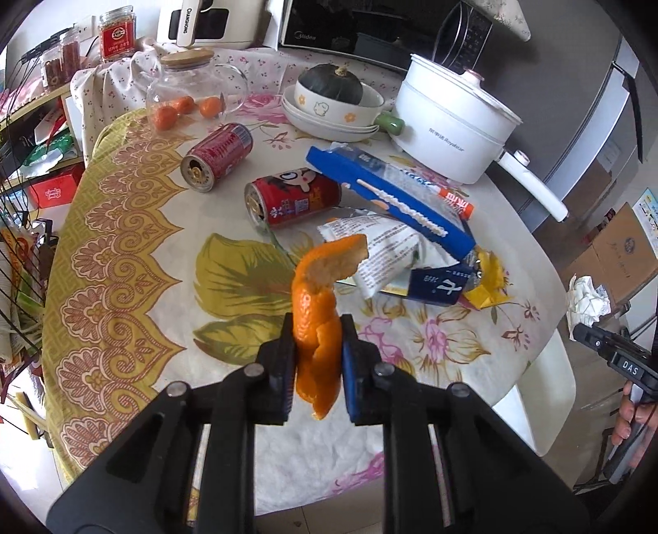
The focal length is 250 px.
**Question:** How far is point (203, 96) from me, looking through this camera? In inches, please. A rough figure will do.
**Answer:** 13 inches.

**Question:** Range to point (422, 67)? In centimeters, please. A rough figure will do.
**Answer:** 29 centimeters.

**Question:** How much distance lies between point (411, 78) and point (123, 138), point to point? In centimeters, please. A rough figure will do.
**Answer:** 48 centimeters.

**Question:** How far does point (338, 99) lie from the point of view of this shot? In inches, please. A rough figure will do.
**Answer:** 13 inches.

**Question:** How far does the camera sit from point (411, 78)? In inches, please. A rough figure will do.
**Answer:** 13 inches.

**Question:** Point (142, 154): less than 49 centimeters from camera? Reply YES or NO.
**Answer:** YES.

